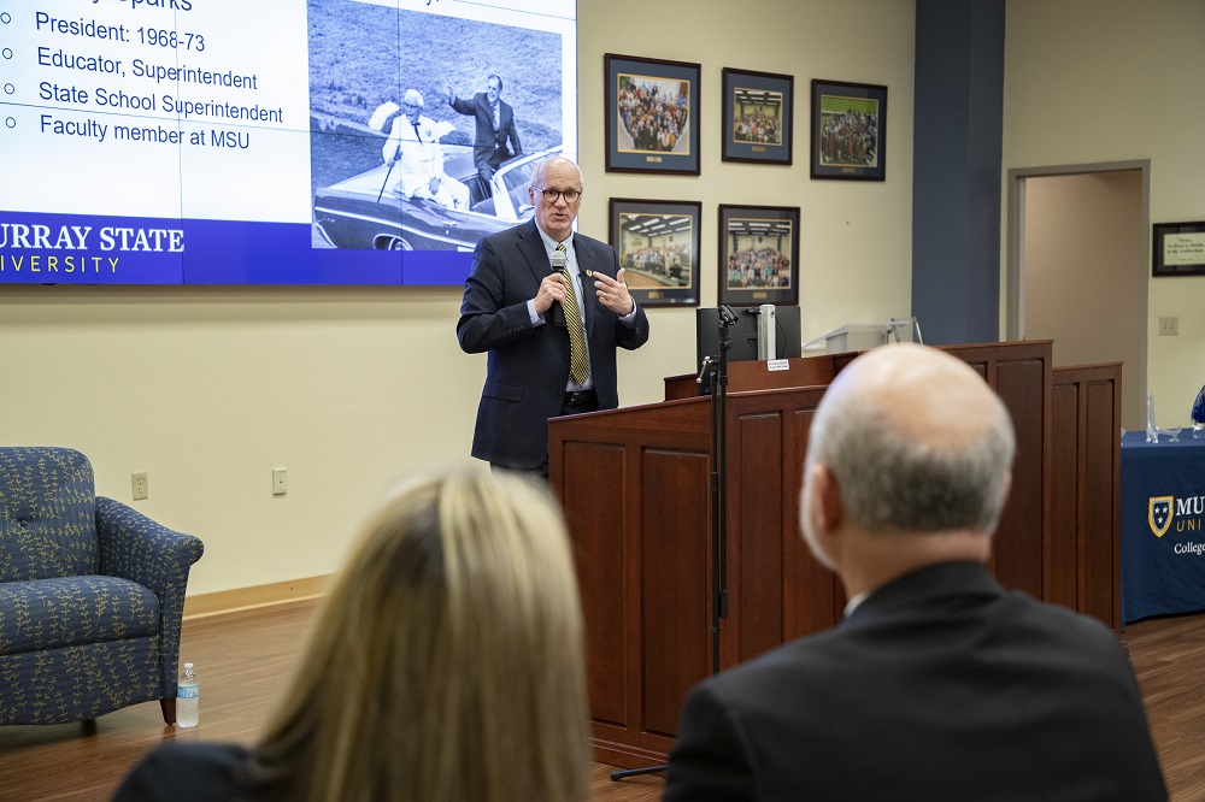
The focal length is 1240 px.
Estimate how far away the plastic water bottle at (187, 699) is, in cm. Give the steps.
Edge pixels: (188, 662), (187, 728)
Actual span ≈ 21.5 cm
Span in pixels = √((188 − 187)² + (728 − 662)²) = 66 px
Distance = focal length × actual span / span in pixels = 1240 × 21.5 / 66 = 403.9 cm
